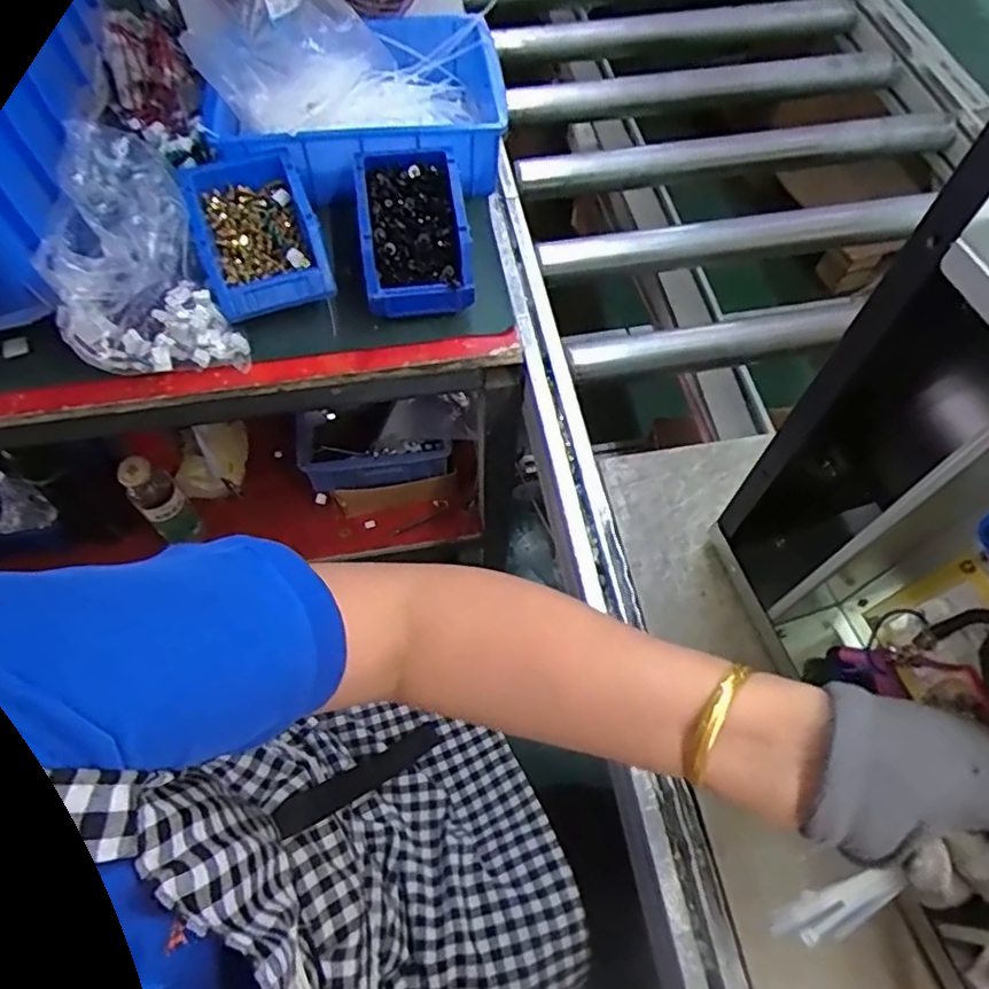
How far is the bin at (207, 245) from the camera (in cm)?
62.5
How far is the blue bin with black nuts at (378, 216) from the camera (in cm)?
63.1
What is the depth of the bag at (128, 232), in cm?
59.6
